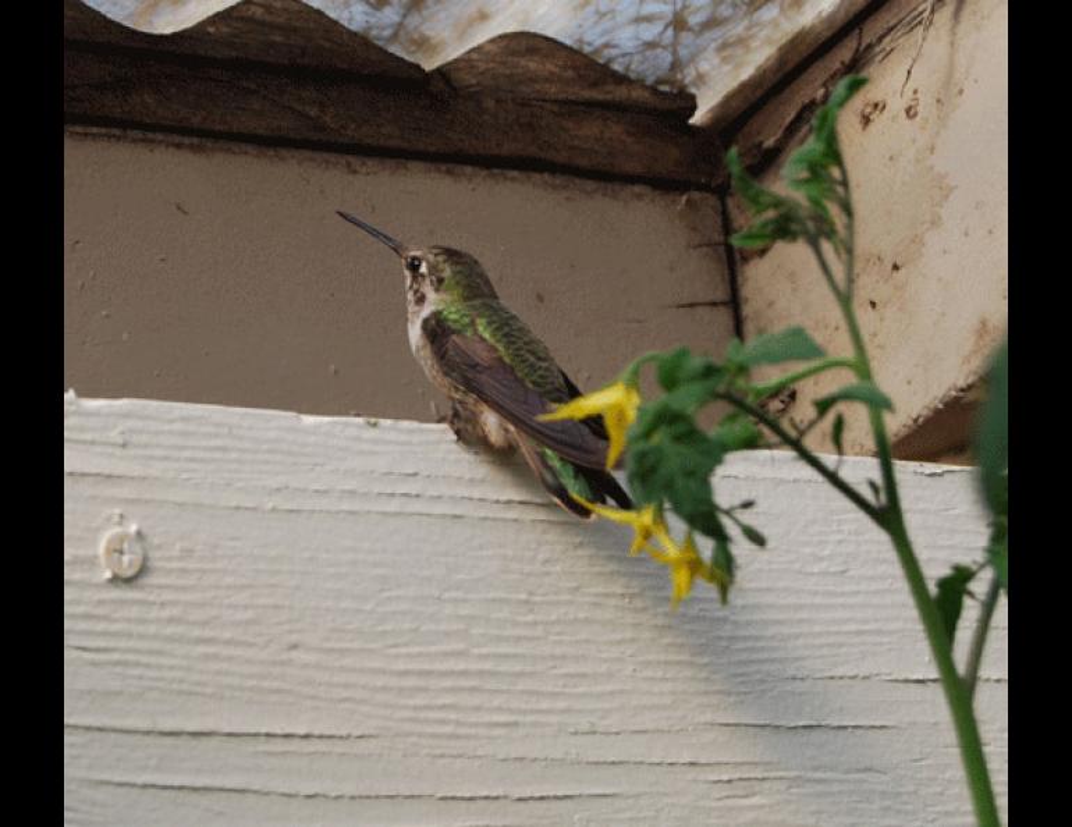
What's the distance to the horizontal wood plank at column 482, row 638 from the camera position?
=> 66.6 centimeters.
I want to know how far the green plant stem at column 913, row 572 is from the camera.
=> 51.8 centimeters.
